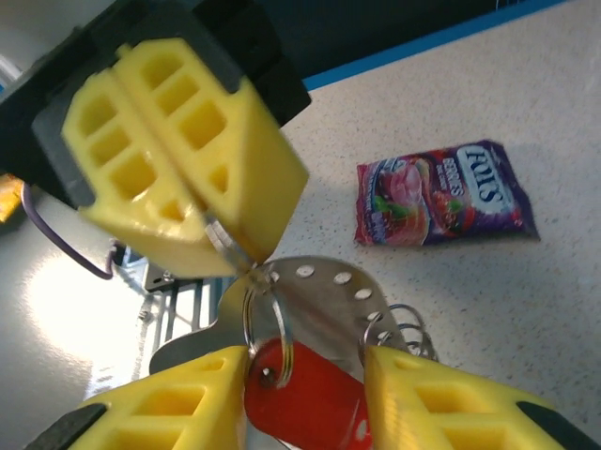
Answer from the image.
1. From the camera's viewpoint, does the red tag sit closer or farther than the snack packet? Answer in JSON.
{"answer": "closer"}
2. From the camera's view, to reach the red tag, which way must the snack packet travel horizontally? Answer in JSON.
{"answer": "left"}
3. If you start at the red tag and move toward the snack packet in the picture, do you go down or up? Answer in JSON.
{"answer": "up"}
